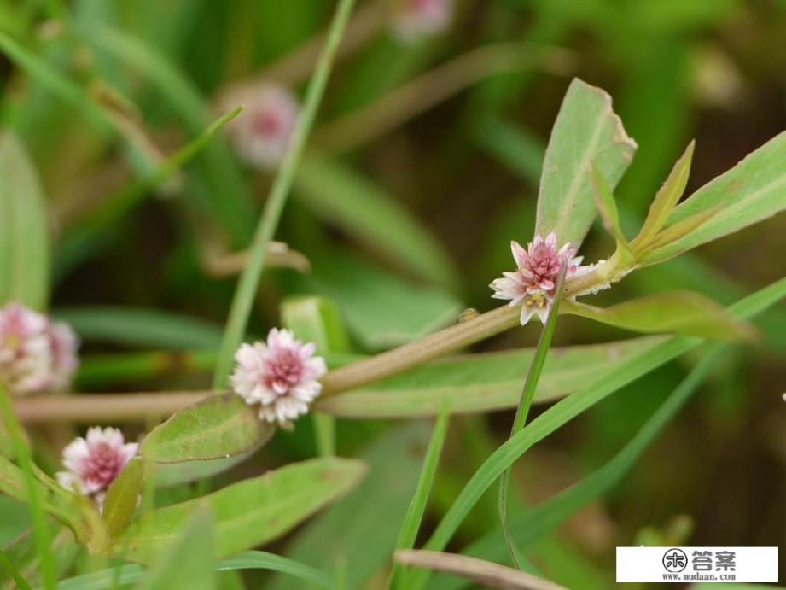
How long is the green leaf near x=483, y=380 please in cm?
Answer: 4 cm
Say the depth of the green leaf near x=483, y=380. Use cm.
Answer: 17 cm
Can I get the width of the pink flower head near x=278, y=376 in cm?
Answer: 1 cm
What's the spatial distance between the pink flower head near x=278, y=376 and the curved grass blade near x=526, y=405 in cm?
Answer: 3 cm
